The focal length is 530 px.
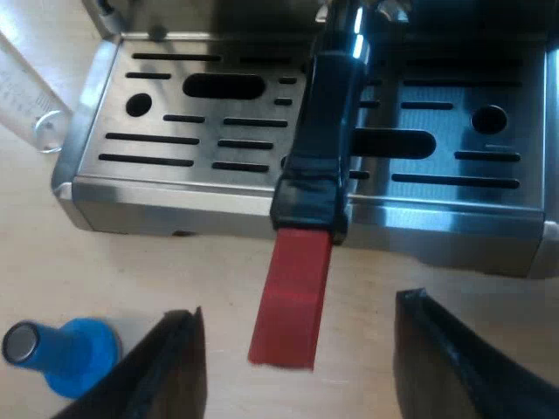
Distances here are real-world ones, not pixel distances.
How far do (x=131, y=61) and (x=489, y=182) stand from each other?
25.1cm

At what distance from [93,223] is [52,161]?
3.78 inches

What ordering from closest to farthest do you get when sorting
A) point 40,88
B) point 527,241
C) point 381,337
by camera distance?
1. point 527,241
2. point 381,337
3. point 40,88

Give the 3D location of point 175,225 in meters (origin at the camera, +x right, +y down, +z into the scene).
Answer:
(-0.073, 0.004, 0.348)

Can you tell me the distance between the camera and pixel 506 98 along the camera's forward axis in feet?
1.008

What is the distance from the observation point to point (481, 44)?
323mm

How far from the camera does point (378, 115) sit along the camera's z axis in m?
0.320

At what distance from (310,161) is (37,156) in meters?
0.318

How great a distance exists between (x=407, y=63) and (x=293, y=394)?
0.701 ft

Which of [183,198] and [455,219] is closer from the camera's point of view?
[455,219]

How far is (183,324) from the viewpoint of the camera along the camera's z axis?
10.5cm

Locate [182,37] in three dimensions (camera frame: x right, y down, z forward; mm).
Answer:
(-73, -126, 373)

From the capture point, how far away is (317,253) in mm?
186

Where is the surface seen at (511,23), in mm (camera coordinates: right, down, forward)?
(130, -114, 314)

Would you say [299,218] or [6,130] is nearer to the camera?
[299,218]

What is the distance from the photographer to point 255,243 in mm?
367

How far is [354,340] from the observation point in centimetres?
32.9

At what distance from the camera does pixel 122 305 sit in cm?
36.9

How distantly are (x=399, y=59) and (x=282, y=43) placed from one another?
0.078 m

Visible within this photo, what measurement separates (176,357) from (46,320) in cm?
32.1

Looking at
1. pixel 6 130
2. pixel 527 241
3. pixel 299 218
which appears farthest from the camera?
pixel 6 130

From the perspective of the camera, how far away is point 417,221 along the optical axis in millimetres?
293

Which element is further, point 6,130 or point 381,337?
point 6,130
